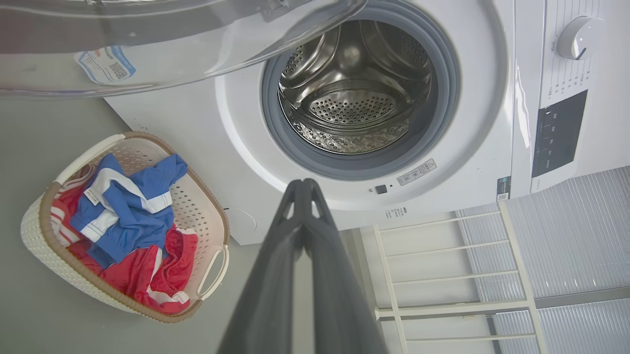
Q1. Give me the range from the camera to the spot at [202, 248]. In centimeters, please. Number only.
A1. 52.8

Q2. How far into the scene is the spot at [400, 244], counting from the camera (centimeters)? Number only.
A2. 198.4

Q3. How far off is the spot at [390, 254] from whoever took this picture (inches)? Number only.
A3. 79.3

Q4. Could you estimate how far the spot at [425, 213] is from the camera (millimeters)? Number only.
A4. 547

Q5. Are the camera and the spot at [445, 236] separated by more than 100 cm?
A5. Yes.

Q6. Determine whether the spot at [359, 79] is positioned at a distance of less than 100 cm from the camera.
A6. Yes.

